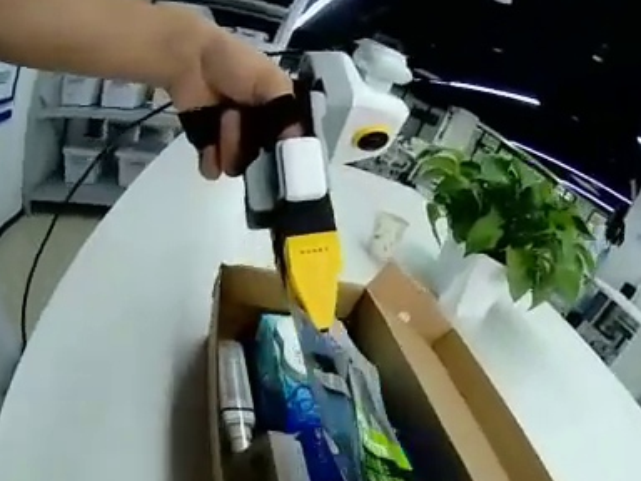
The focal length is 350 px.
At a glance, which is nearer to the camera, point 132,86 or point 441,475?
point 441,475

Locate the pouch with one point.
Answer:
[351,436]

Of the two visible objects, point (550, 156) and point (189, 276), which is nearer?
point (189, 276)

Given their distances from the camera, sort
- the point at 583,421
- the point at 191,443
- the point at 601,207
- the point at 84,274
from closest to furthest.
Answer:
the point at 191,443, the point at 84,274, the point at 583,421, the point at 601,207

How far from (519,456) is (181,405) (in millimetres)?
335

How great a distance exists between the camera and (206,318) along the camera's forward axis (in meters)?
0.373

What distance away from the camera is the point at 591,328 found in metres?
2.893

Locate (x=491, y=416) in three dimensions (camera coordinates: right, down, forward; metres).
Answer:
(0.188, 0.187, 0.317)

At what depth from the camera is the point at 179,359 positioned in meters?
0.304

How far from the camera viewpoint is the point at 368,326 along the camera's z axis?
1.103ft

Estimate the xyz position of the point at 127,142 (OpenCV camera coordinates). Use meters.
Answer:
(-1.422, -0.799, 2.283)

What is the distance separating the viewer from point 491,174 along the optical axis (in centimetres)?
47.0

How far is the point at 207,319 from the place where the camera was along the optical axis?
0.372 metres

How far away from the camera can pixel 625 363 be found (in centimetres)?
199.0

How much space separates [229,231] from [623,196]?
20.202ft

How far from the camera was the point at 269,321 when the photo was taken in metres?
0.320

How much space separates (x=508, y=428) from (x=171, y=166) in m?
0.888

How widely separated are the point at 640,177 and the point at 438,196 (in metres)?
5.836
